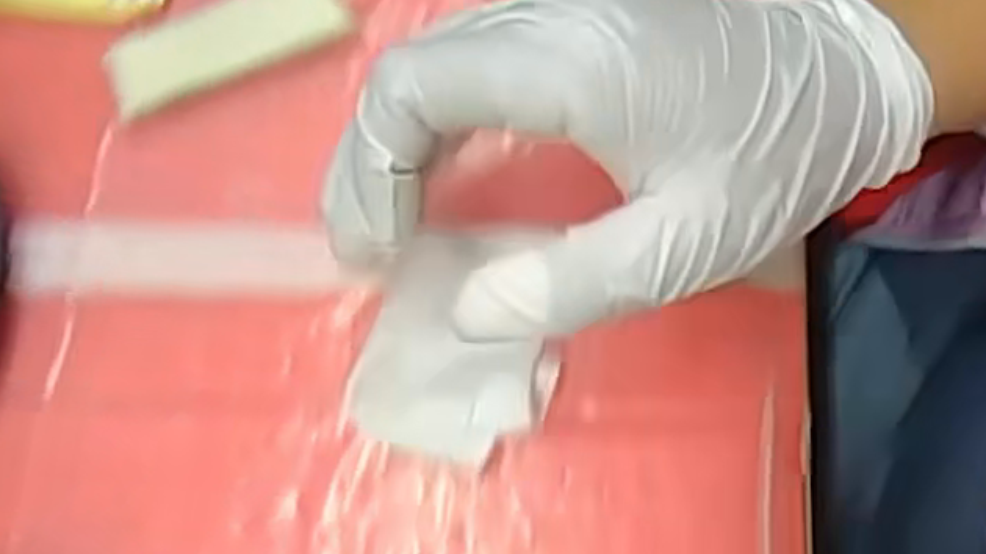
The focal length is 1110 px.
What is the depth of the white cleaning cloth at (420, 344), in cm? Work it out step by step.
Edges: (459, 230), (459, 466)
Physical size ≈ 6.4 cm
Apparent size = 466 - 230 = 236 px
Distance from the camera = focal length · physical size / apparent size = 1110 · 6.4 / 236 = 30.1 cm
